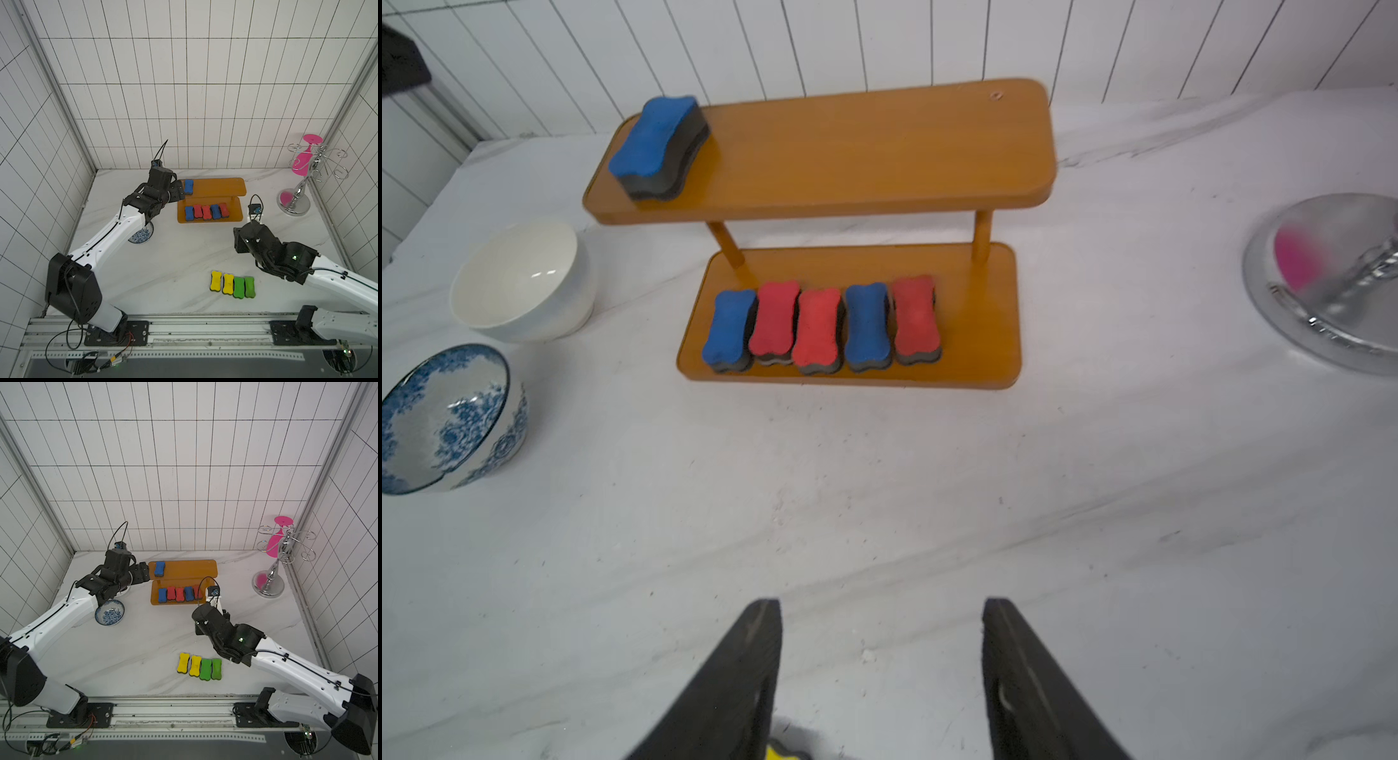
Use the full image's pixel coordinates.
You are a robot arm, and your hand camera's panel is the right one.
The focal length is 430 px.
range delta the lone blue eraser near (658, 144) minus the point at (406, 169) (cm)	-29.0
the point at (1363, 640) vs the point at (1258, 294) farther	point at (1258, 294)
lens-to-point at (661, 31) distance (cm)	48.8
